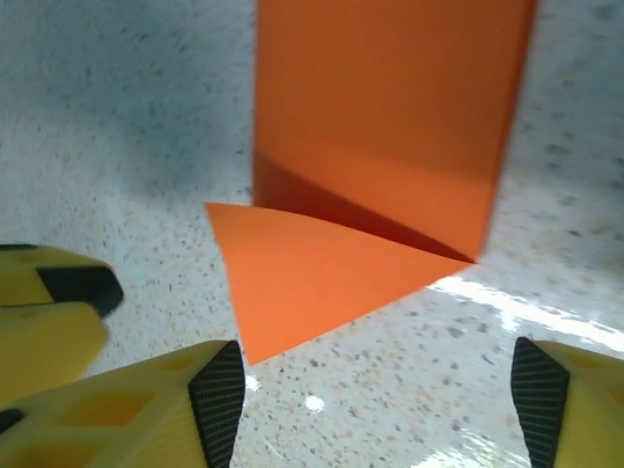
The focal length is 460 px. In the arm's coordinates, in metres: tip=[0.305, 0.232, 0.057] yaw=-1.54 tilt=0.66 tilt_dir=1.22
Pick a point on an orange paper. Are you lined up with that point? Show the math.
Orange paper: pixel (395, 15)
Going straight down, the gripper lands at: (475, 282)
Offset right in the image ≈ -0.025 m
Offset up in the image ≈ 0.075 m
Image right, in the arm's axes = (cos(yaw), sin(yaw)) = (cos(-1.54), sin(-1.54)) = (0.031, -1.000)
Image up, in the arm's axes = (-sin(yaw), cos(yaw)) = (1.000, 0.031)
Move = offset right × image right + offset up × image up = -0.025 × (0.031, -1.000) + 0.075 × (1.000, 0.031) = (0.074, 0.027) m
New position = tip + move = (0.305, 0.232) + (0.074, 0.027) = (0.379, 0.259) m
Length of the move = √(0.074² + 0.027²) = 0.079 m
Lined up (within 0.02 m)? 0.079 ≥ 0.02, so no
